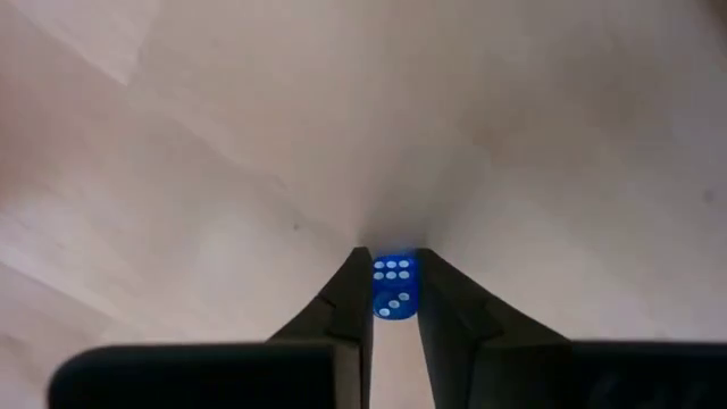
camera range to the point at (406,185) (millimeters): 96
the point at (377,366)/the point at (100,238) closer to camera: point at (100,238)
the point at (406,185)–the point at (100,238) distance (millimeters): 99
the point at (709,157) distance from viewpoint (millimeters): 84
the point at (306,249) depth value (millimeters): 111
